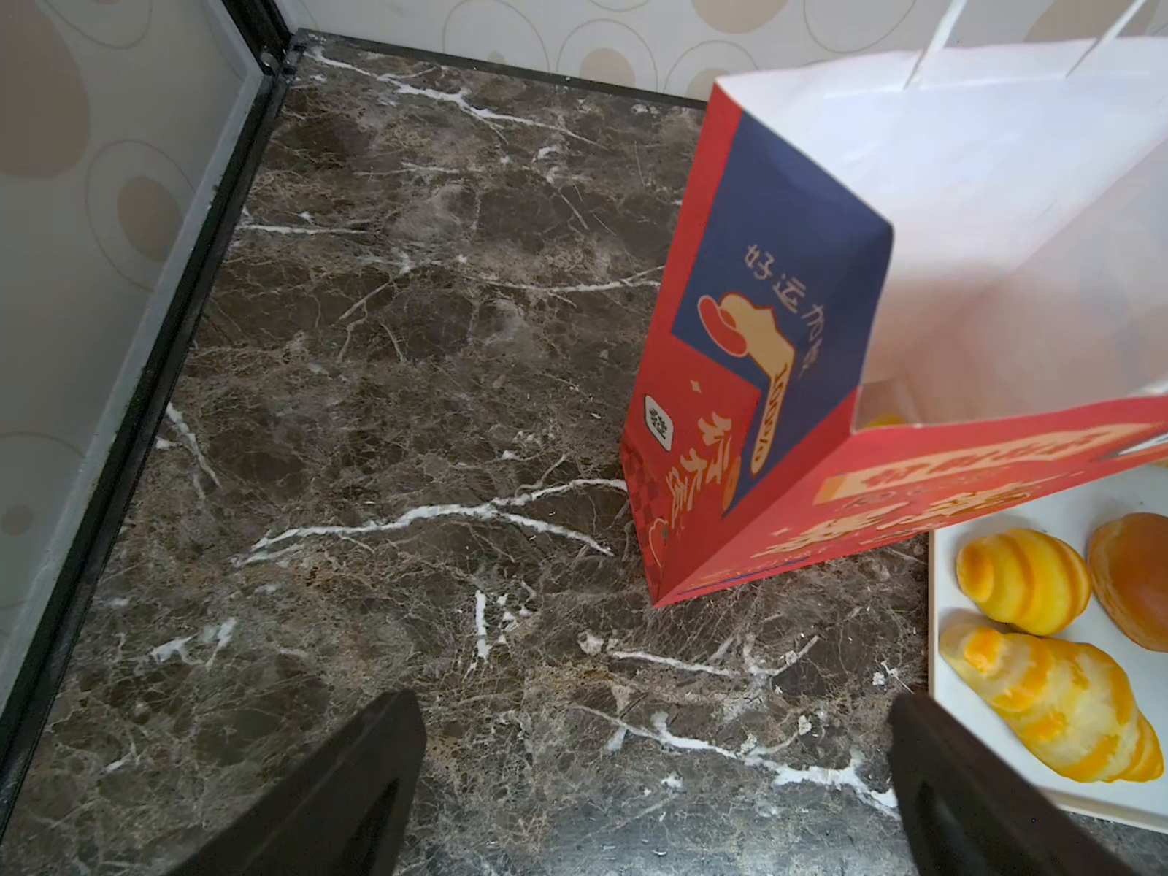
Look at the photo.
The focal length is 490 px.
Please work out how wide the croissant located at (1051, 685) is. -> around 8.0 cm
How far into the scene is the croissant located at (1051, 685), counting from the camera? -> around 31.9 cm
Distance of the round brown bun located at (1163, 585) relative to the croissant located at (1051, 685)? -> around 12.7 cm
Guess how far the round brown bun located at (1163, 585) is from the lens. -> around 35.4 cm
